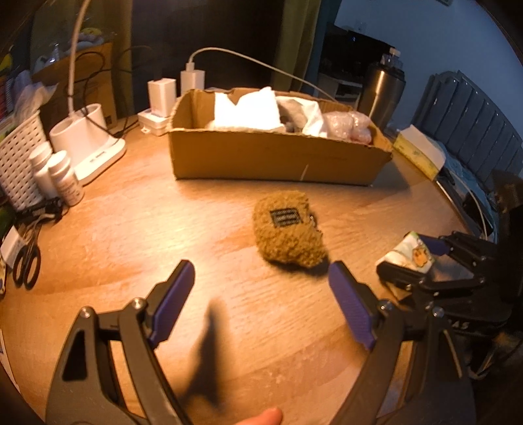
Question: The brown fuzzy pouch @ (287, 235) — how wide is it in reality?
Answer: 5 cm

Question: Range to the brown fuzzy pouch @ (287, 235)?
Answer: 15 cm

Question: Find the real distance, not the image one, between the brown fuzzy pouch @ (287, 235) and the cardboard box @ (200, 152).
Answer: 11 cm

